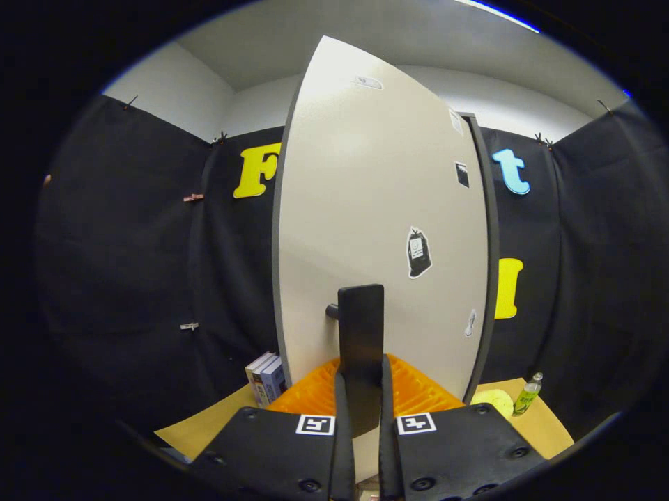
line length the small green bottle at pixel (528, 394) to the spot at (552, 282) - 78.5 cm
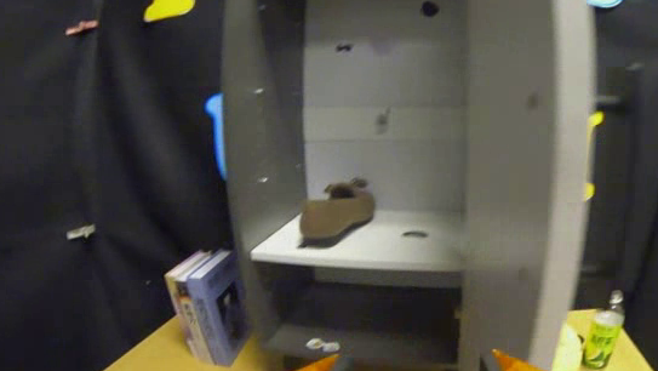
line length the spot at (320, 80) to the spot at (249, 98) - 18.4 cm
